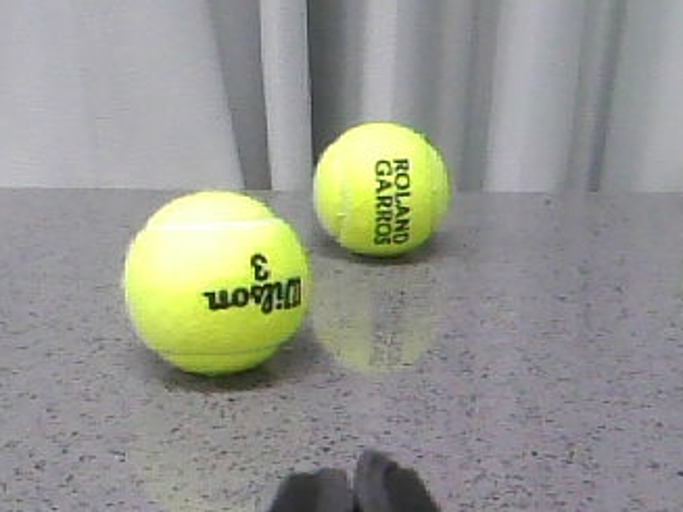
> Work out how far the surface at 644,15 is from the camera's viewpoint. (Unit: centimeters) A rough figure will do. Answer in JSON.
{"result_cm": 65}
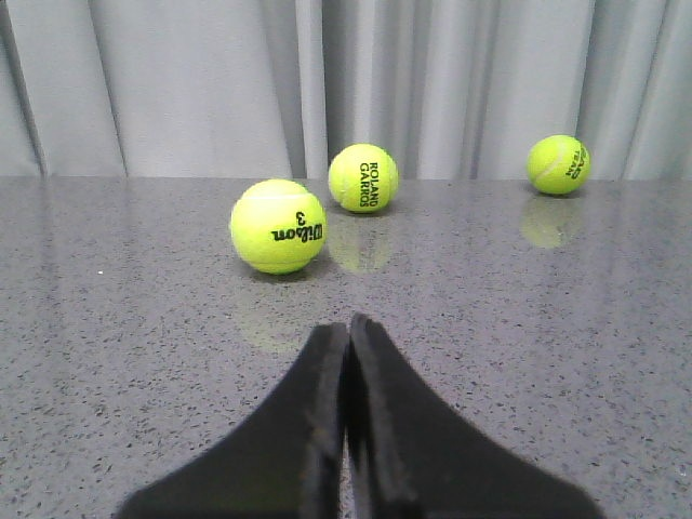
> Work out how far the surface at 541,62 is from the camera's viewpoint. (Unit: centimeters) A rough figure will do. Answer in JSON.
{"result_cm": 62}
